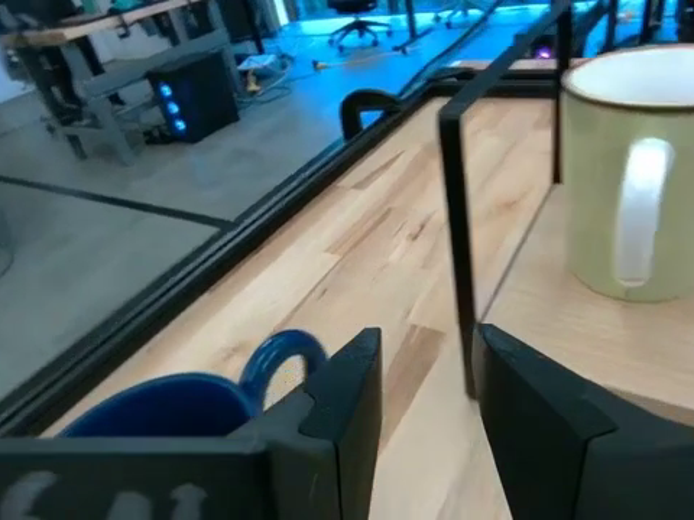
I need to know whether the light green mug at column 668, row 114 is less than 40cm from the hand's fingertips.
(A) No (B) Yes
(B) Yes

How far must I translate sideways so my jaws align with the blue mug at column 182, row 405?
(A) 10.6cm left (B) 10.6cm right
(A) 10.6cm left

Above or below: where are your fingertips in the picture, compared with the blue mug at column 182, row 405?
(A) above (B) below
(A) above

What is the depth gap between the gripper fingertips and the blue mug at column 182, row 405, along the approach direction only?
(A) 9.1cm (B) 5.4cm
(A) 9.1cm

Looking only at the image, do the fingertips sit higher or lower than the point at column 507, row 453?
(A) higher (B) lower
(A) higher

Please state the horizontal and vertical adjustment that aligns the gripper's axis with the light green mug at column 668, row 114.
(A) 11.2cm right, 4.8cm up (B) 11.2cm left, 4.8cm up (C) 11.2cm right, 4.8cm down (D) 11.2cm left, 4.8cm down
(A) 11.2cm right, 4.8cm up

